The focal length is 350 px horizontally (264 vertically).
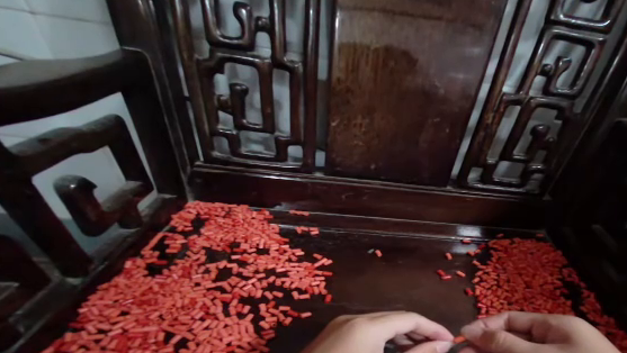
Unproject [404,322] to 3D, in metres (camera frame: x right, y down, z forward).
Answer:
(0.061, 0.133, 0.215)

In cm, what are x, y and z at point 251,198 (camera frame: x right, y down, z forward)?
(-8.6, 4.7, 55.7)

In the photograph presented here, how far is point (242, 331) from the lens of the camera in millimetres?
314

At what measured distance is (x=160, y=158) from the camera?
0.525 m

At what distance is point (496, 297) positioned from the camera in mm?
352

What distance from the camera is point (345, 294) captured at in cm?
37.0

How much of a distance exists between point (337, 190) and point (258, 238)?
0.476ft

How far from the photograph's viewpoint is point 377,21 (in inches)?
17.33

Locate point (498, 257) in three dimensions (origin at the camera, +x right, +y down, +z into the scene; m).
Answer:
(0.256, 0.140, 0.437)

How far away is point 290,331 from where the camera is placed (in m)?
0.314

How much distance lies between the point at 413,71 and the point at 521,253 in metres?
0.336

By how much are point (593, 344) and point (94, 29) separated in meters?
0.683

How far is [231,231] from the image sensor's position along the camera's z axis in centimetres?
49.1

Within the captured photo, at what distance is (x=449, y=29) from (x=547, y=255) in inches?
15.08

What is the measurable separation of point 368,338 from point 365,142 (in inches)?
13.94

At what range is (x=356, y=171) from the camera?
20.34 inches

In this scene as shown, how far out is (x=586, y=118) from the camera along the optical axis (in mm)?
438
